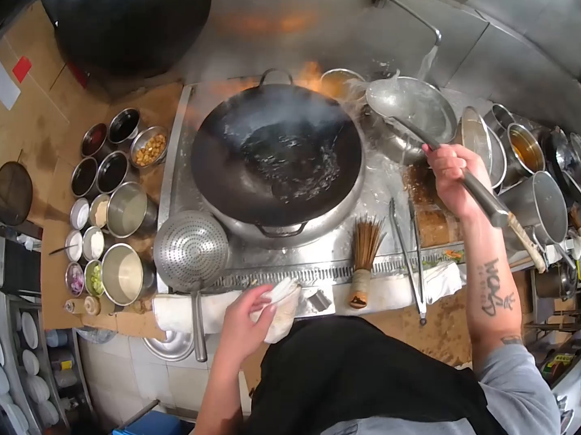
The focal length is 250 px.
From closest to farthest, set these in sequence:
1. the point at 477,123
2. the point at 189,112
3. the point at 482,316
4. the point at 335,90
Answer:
1. the point at 482,316
2. the point at 477,123
3. the point at 335,90
4. the point at 189,112

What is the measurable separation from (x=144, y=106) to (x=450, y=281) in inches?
52.06

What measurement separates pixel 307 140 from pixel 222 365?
59.6cm

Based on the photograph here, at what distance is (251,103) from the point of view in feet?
2.194

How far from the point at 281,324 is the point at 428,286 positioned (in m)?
0.456

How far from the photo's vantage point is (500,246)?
0.882 feet

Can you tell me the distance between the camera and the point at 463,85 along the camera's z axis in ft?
2.830

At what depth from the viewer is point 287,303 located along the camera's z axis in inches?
23.44

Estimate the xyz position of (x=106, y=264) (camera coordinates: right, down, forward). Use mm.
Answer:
(-587, 143, 621)

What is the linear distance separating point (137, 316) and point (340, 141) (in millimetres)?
815

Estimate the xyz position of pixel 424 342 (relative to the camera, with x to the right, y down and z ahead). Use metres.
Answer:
(0.819, 0.801, 1.265)

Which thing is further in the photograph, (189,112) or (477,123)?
(189,112)

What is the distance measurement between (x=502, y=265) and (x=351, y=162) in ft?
1.453

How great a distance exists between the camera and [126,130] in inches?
28.55

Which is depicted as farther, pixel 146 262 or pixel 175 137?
pixel 175 137

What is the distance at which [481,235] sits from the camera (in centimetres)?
28.0

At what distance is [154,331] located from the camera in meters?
0.666

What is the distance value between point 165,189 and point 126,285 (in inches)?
13.20

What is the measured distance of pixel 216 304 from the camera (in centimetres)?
63.2

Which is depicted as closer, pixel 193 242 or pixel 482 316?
pixel 482 316

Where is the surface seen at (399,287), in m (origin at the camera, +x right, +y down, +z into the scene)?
(0.314, 0.209, 0.663)

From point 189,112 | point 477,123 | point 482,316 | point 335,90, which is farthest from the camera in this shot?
point 189,112

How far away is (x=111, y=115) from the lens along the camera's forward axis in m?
0.863
